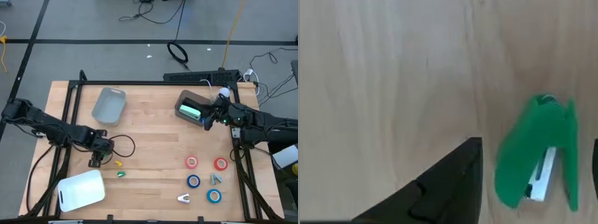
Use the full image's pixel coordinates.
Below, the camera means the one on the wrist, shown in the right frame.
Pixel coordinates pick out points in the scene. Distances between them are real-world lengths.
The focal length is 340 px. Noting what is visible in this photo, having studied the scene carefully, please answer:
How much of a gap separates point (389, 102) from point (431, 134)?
1.9cm

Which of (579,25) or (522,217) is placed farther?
(522,217)

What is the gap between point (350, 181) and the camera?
0.468 ft

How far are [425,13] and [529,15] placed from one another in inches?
1.44

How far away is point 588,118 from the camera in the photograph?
0.394 feet

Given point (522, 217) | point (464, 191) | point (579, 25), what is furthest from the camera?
point (522, 217)

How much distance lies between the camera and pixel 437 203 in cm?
6.7

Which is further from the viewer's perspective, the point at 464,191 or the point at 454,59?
the point at 454,59

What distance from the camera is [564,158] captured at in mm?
122

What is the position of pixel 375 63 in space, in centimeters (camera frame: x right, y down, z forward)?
(-2.6, -1.8, 12.9)

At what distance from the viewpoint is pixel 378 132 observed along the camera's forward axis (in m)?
0.14

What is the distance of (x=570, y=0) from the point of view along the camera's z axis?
111 millimetres

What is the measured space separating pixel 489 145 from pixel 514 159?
1.5 centimetres

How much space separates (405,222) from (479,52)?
7.4 centimetres

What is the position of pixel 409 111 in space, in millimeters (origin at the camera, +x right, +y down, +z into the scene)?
(-14, 0, 131)

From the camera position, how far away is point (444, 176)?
0.08m

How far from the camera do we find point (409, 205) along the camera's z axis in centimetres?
6.8

